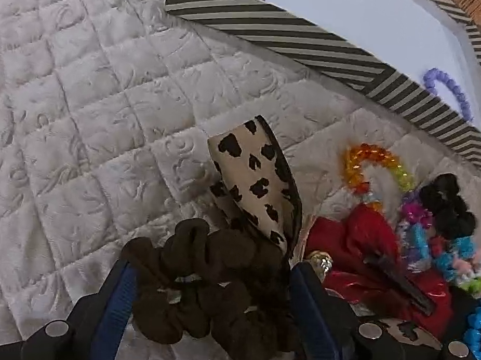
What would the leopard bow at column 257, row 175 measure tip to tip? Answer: 5 cm
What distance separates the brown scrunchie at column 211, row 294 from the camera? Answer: 11 cm
